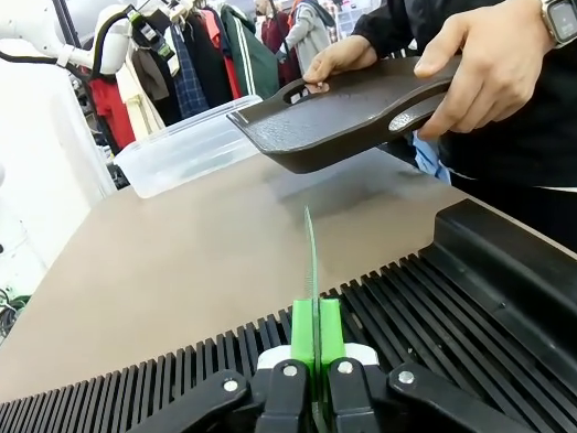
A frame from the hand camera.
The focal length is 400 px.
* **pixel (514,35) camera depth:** 26.4 cm
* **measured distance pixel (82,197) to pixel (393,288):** 196.0 cm
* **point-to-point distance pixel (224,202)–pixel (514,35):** 45.2 cm
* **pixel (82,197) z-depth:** 185.3 cm
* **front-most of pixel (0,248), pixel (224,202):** pixel (224,202)
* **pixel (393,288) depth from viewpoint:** 25.5 cm
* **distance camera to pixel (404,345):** 21.0 cm
